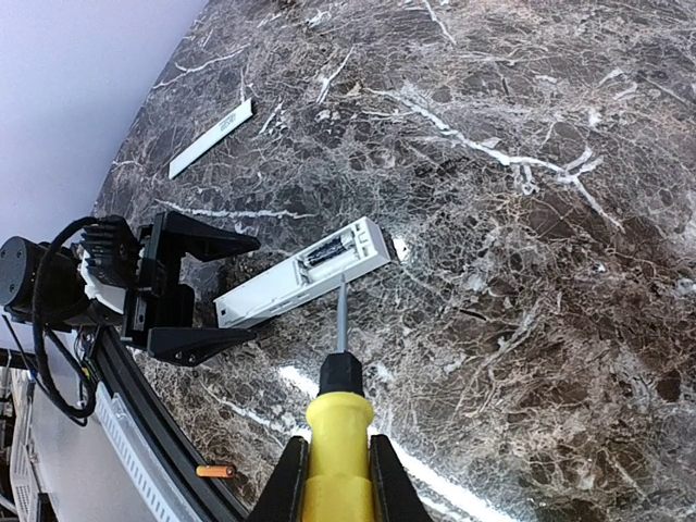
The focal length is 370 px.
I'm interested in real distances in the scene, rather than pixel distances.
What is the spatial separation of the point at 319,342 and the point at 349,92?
21.4 centimetres

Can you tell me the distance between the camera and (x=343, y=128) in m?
0.301

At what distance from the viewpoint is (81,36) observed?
0.491 metres

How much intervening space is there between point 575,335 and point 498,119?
0.151 m

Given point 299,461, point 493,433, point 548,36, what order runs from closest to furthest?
point 299,461, point 493,433, point 548,36

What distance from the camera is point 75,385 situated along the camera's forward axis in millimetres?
484

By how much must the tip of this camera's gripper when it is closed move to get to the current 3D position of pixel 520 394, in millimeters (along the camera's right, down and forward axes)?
(102, 22, 89)

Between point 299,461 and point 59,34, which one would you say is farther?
point 59,34

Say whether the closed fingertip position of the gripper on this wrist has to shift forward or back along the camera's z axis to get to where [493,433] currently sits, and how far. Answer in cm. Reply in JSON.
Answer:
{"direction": "forward", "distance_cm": 9.1}

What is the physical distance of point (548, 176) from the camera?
0.662 feet

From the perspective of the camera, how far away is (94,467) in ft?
1.334

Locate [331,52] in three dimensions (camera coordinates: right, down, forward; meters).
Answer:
(-0.007, -0.212, 0.338)

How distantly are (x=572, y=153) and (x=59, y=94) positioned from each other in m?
0.770

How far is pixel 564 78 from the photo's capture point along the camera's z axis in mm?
206

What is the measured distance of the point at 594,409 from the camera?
157mm

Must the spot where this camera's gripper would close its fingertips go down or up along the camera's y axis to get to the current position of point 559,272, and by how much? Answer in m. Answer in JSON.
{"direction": "up", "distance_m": 0.046}

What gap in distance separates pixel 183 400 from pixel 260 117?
300mm

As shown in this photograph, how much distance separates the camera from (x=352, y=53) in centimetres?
32.1

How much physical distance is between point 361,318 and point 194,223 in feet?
0.489

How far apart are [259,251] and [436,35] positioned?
0.805ft

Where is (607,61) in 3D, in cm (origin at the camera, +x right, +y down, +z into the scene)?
(19.1, -14.2, 19.0)

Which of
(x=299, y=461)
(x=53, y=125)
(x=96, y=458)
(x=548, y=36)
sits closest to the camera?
(x=299, y=461)

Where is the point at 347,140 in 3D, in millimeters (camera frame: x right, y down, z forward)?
(8, -99, 295)

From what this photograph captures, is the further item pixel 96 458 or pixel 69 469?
pixel 69 469

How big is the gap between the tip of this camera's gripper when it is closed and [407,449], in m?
0.138

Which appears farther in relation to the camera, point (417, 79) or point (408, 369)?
point (417, 79)

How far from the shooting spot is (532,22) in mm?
227
